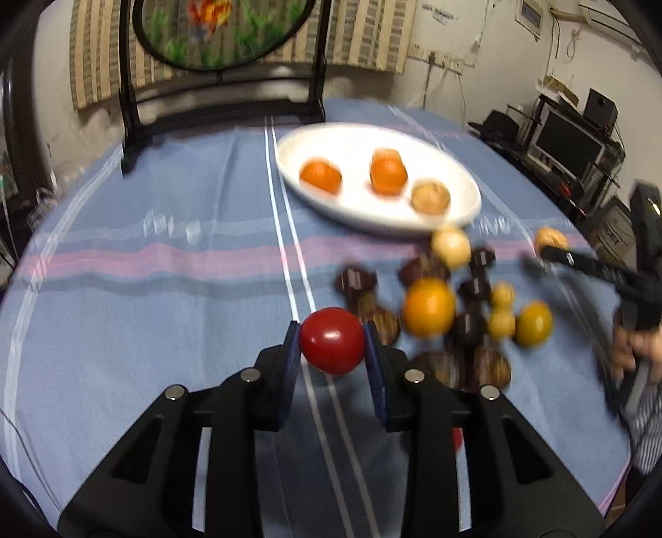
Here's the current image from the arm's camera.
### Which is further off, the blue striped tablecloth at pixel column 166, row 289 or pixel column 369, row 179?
The more distant is pixel column 369, row 179.

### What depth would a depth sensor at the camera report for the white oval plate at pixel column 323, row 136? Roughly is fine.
About 0.34 m.

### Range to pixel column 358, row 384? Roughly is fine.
Its depth is about 0.14 m.

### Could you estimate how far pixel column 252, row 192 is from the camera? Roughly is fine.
The depth is 0.26 m.

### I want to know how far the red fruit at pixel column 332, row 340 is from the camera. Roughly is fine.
The depth is 0.10 m.

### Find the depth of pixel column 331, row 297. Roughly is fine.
Depth: 0.18 m.

